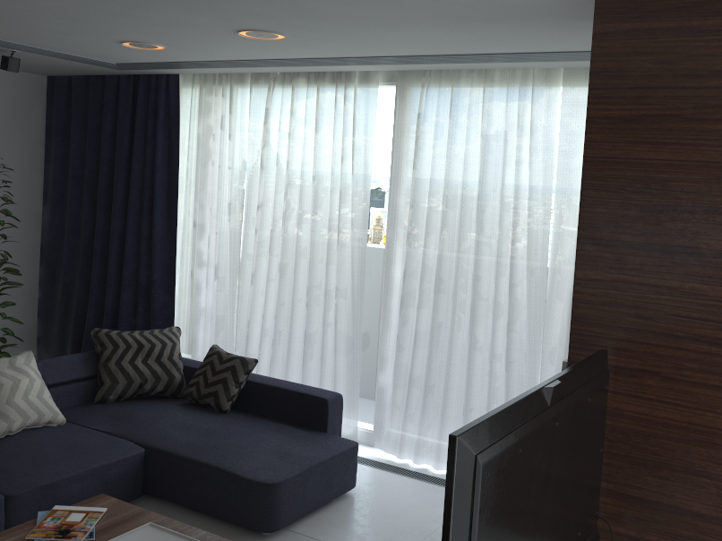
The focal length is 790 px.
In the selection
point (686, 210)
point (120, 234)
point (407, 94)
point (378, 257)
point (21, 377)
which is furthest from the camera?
point (120, 234)

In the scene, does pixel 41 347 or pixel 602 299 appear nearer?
pixel 602 299

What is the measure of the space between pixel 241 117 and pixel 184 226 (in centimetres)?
100

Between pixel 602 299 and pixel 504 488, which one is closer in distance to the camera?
pixel 504 488

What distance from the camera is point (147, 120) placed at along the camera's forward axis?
20.8 feet

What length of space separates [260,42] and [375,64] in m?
0.80

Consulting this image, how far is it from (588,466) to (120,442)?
9.25 feet

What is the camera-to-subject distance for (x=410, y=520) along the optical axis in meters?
4.39

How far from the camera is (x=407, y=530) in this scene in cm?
426

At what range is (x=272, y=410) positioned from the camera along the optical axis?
506 cm

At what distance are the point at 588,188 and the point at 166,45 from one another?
2.92m

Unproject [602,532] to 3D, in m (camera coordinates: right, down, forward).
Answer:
(0.87, 0.94, 2.89)

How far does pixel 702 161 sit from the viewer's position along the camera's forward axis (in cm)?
262

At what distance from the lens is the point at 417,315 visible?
513 centimetres

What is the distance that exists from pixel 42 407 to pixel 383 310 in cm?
212

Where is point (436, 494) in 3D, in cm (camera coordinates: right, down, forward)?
(45, 132, 476)

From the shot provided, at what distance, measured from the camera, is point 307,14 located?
11.5 feet

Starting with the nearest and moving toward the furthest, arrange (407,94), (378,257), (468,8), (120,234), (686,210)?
(686,210), (468,8), (407,94), (378,257), (120,234)

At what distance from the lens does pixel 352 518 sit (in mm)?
4383

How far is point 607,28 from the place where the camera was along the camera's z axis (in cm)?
275

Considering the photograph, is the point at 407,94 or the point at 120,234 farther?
the point at 120,234

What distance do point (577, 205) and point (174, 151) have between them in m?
3.21

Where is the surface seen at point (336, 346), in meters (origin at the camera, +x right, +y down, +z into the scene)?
(-0.17, 0.52, 5.52)
